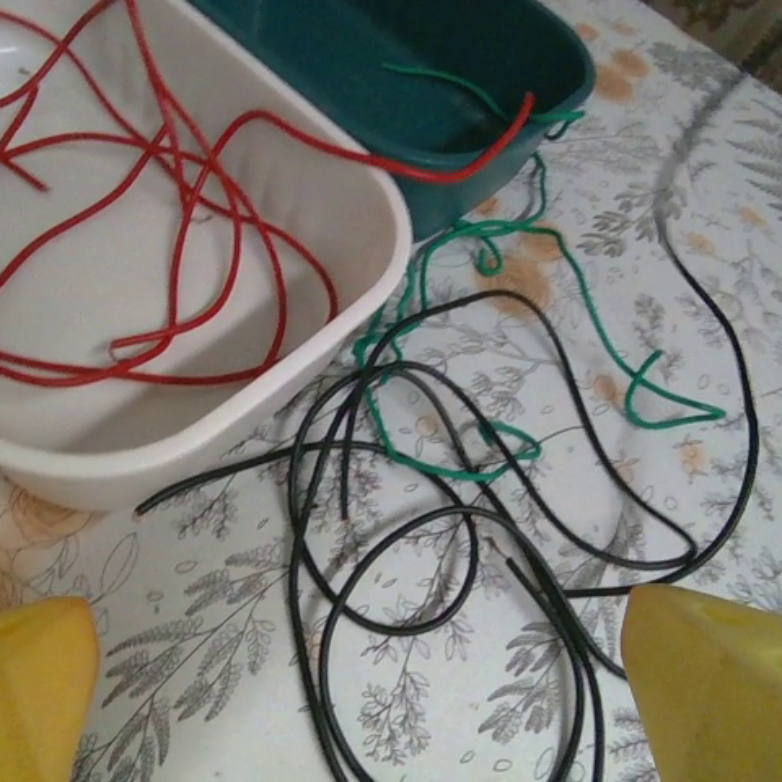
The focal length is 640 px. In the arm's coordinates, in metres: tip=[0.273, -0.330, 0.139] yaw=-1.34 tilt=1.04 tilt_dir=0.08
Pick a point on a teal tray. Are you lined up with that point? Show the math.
Teal tray: pixel (357, 51)
Where the gripper would land if lowered straight down: (261, 712)
Gap right in the picture ≈ 0.030 m
Gap up in the picture ≈ 0.342 m
Picture right, in the arm's axes = (cos(yaw), sin(yaw)) = (cos(-1.34), sin(-1.34)) = (0.229, -0.973)
Picture up, in the arm's axes = (-sin(yaw), cos(yaw)) = (0.973, 0.229)
Move = gap right * picture right + gap up * picture up = 0.030 * (0.229, -0.973) + 0.342 * (0.973, 0.229) = (0.340, 0.049) m
Goal = tip + move = (0.273, -0.330) + (0.340, 0.049) = (0.613, -0.281) m
Length of the move = sqrt(0.340^2 + 0.049^2) = 0.344 m
Lined up (within 0.02 m)? 0.344 >= 0.02, so no
